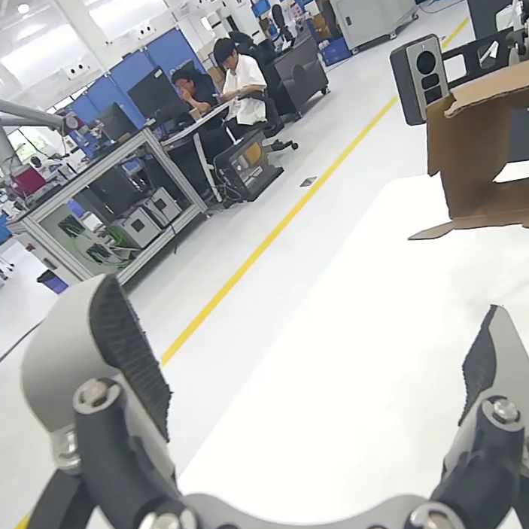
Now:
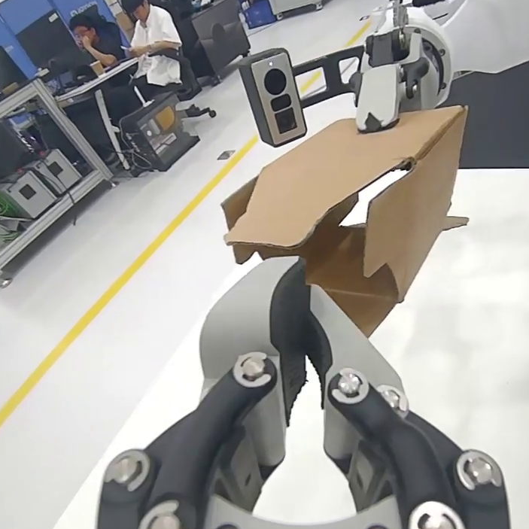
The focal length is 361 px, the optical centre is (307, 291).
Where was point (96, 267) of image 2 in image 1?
[193, 289]
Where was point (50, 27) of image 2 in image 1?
[156, 82]
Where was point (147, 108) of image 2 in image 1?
[238, 146]
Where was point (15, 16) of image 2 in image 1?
[124, 78]
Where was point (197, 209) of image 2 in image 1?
[283, 232]
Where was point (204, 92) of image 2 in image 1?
[286, 128]
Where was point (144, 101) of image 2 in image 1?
[235, 140]
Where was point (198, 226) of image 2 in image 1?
[284, 247]
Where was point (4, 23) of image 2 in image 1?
[115, 85]
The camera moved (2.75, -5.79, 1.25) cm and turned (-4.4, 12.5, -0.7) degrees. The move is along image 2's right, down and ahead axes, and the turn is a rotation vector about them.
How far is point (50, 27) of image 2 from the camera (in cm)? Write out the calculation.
In image 1: (156, 82)
Lens distortion: too large to triangulate
Depth ≈ 221.8 cm
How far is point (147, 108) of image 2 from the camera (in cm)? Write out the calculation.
In image 1: (238, 146)
Lens distortion: small
With the camera's turn undone = (238, 146) rotated by (4.4, -12.5, 0.7) degrees = (149, 99)
Parallax in y = 99 − 108 = -9 px, too small to triangulate
Depth ≈ 264.6 cm
